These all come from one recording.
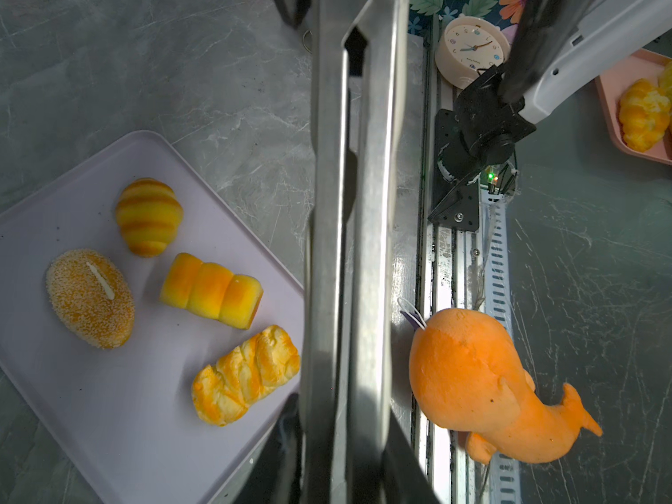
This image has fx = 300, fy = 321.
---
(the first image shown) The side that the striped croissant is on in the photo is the left.
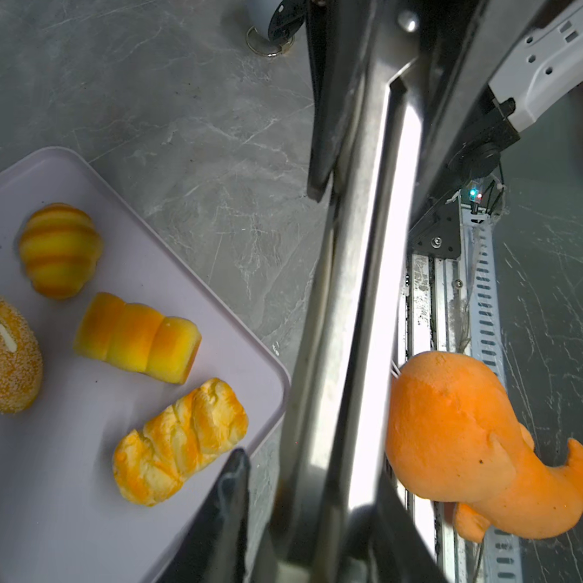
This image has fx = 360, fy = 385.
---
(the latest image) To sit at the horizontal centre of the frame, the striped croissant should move right.
